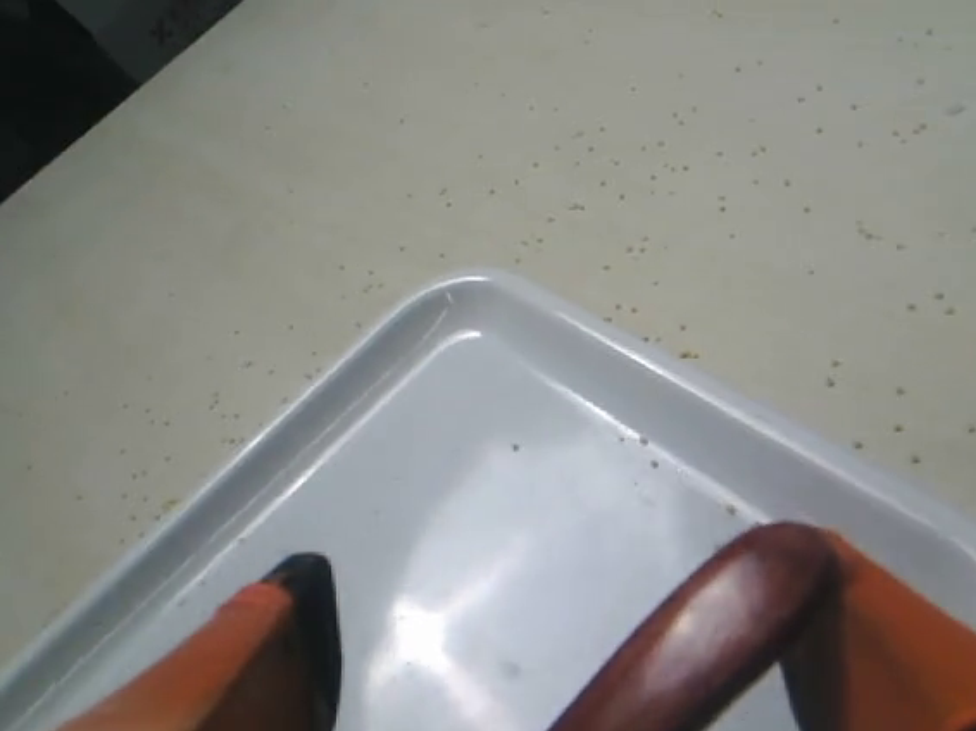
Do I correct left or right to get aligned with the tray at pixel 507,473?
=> left
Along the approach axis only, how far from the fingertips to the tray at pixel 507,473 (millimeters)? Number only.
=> 83
